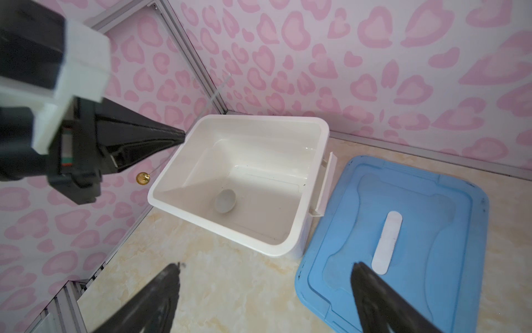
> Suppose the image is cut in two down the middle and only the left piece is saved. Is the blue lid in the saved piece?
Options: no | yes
no
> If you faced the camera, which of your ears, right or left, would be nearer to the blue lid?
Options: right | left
left
